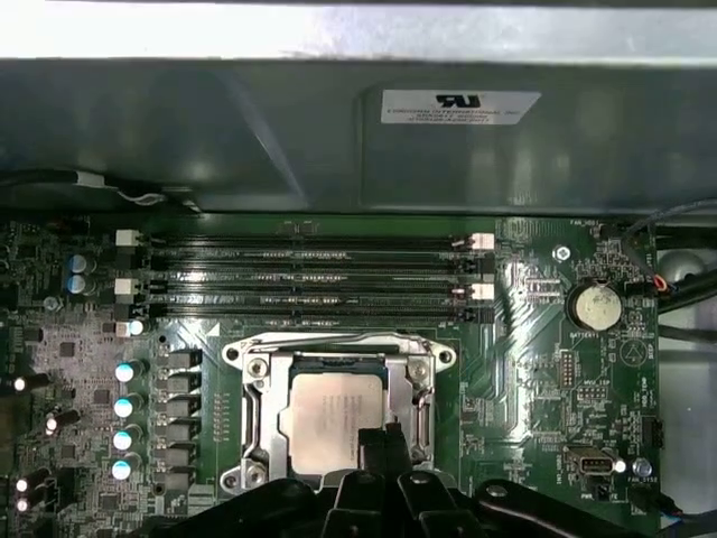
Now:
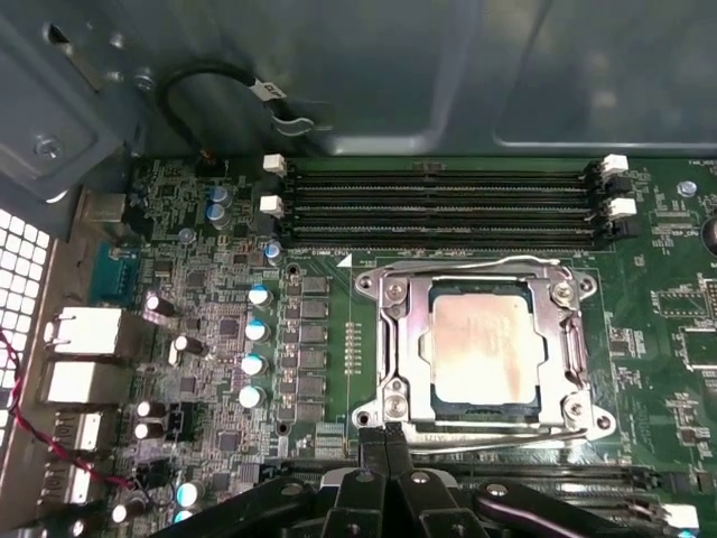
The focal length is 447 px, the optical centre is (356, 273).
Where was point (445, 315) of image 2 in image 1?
[303, 392]
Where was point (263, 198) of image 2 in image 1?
[118, 281]
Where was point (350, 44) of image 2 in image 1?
[163, 161]
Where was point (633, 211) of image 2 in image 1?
[491, 297]
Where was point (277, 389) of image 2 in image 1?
[152, 454]
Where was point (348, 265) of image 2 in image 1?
[216, 334]
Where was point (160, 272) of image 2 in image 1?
[31, 341]
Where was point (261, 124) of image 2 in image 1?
[109, 197]
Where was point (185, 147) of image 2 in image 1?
[35, 212]
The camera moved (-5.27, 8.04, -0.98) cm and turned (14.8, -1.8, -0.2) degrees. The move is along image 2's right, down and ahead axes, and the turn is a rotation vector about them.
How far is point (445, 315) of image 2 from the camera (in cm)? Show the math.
Same point in image 1: (303, 392)
Lens distortion: small
Corrected for the turn = (303, 392) rotated by (-14.8, 1.8, 0.2) degrees = (311, 527)
Parallax in y = 527 - 315 = 212 px
Pixels from centre = 527 - 273 = 254 px
Depth = (focal length * move down - pixels from centre * move ahead) / parallax = (447 * 8.04 - 254 * (-0.98)) / 212 = (3593.88 - (-248.92)) / 212 = 3842.8 / 212 = 18.1 cm
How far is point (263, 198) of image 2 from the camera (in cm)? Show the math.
Same point in image 1: (118, 281)
Lens distortion: small
Corrected for the turn = (118, 281) rotated by (-14.8, 1.8, 0.2) degrees = (127, 398)
Parallax in y = 398 - 198 = 200 px
Pixels from centre = 398 - 273 = 125 px
Depth = (focal length * move down - pixels from centre * move ahead) / parallax = (447 * 8.04 - 125 * (-0.98)) / 200 = (3593.88 - (-122.5)) / 200 = 3716.38 / 200 = 18.6 cm
